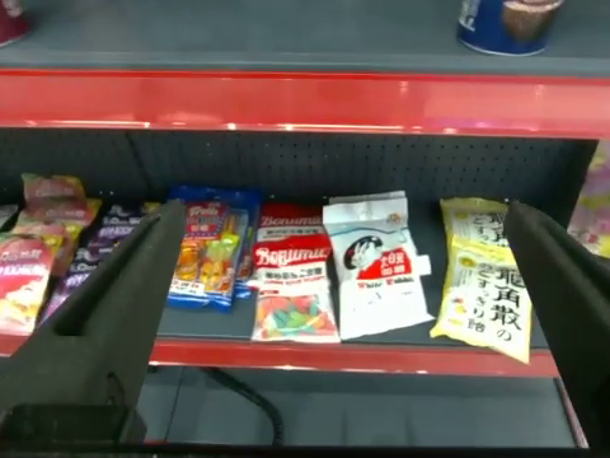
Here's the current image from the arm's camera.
Q1. From where the camera stands, is the spot at (323, 311) or the spot at (90, 204) closer? Use a full sentence.
A1. Between the spot at (90, 204) and the spot at (323, 311), the nearer to the camera turns out to be the spot at (323, 311).

Q2. depth of the spot at (493, 169)
Use a full sentence.
A2. The camera sees the spot at (493, 169) at a depth of 720 millimetres.

Q3. The spot at (567, 73) or the spot at (155, 384): which one is nearer the camera? Use a full sentence.
A3. Comparing how far the spot at (567, 73) and the spot at (155, 384) are from the camera, the nearer is the spot at (567, 73).

Q4. Please report the distance between the lens and the spot at (212, 199). Use a full sentence.
A4. Measured from the camera, the spot at (212, 199) is 747 millimetres away.

Q5. How far is it from the spot at (90, 204) over to the spot at (323, 311)? Use a full sentence.
A5. The straight-line distance between the spot at (90, 204) and the spot at (323, 311) is 483 millimetres.

Q6. How far does the camera sit from the spot at (343, 180)? Use a full sentence.
A6. The spot at (343, 180) sits 754 millimetres from the camera.

